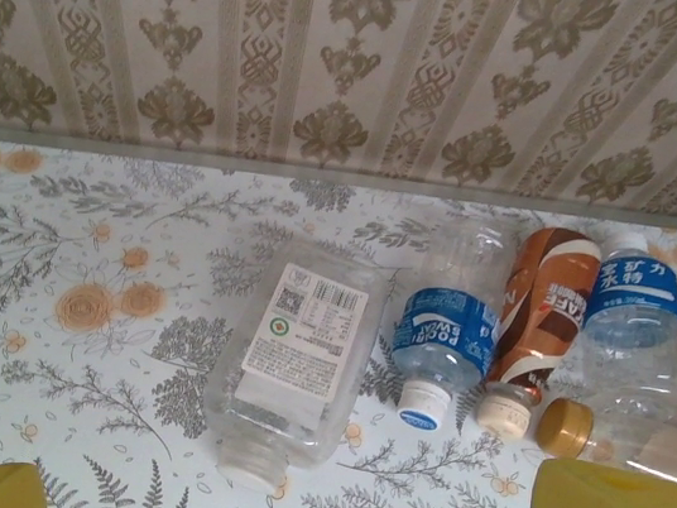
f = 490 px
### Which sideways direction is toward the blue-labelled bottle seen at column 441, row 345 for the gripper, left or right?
right

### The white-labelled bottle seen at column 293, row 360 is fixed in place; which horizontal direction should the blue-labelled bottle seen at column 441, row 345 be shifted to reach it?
left

